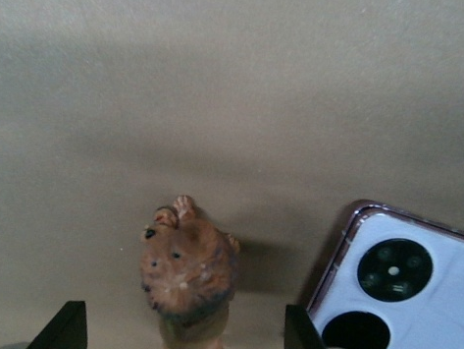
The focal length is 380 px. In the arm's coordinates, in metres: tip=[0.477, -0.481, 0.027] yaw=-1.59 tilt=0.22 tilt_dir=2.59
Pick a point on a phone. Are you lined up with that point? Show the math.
Phone: pixel (410, 288)
Going straight down, the gripper lands at: (186, 331)
Error right in the picture ≈ 0.097 m
Error up in the picture ≈ 0.016 m
Picture right, in the arm's axes = (cos(yaw), sin(yaw)) = (cos(-1.59), sin(-1.59)) = (-0.019, -1.000)
Picture up, in the arm's axes = (-sin(yaw), cos(yaw)) = (1.000, -0.019)
Move = error right × picture right + error up × picture up = 0.097 × (-0.019, -1.000) + 0.016 × (1.000, -0.019) = (0.014, -0.097) m
Target = tip + move = (0.477, -0.481) + (0.014, -0.097) = (0.491, -0.578) m
Distance to move = √(0.014² + (-0.097)²) = 0.098 m
Lined up (within 0.02 m)? 0.098 ≥ 0.02, so no
